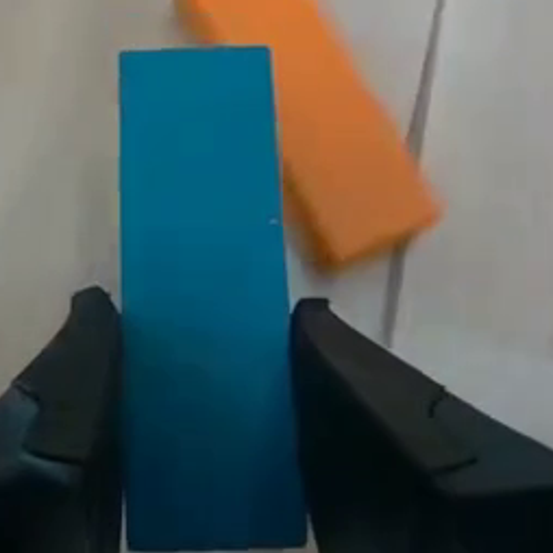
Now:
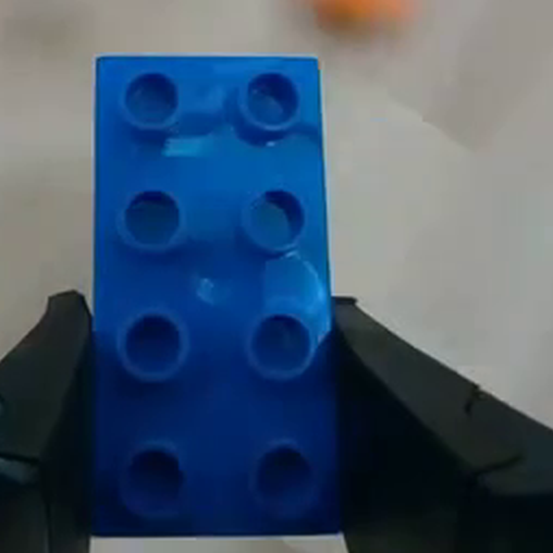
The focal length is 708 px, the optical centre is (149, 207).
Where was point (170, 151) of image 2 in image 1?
moved
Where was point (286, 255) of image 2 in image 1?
moved
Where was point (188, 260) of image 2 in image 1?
moved
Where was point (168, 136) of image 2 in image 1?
moved
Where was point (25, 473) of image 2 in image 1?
on the gripper
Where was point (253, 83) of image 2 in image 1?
moved
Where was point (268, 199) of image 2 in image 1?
moved
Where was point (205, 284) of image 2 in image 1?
moved
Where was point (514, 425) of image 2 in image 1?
on the gripper
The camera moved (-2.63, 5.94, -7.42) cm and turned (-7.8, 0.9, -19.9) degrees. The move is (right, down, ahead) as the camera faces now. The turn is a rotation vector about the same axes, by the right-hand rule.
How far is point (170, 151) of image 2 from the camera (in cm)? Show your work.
Same point in image 1: it moved, so can't triangulate
Estimated depth: about 9.6 cm
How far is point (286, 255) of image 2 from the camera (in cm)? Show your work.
Same point in image 1: it moved, so can't triangulate
Estimated depth: about 9.3 cm
